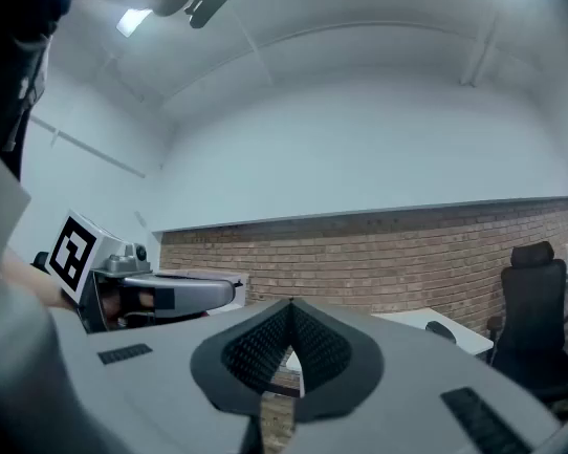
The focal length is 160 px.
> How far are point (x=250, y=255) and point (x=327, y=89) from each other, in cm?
Roughly 169.5 centimetres
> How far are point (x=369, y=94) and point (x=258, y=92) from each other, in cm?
Roughly 123.0 centimetres
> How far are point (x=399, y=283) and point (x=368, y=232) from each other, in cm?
Roughly 40.6 centimetres
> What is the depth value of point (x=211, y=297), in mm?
Roughly 135 millimetres
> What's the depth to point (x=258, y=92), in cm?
Roughly 153.0 centimetres
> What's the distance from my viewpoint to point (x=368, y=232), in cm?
Roughly 99.7 centimetres
